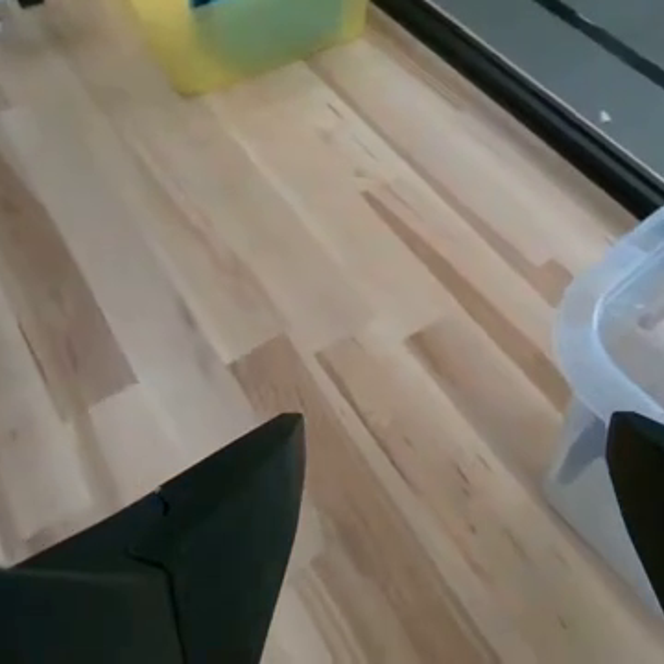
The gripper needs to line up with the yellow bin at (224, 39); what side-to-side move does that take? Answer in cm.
Left: 14.9 cm.
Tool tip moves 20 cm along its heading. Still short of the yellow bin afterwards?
Yep.
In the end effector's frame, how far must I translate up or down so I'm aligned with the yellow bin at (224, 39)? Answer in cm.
Up: 10.3 cm.
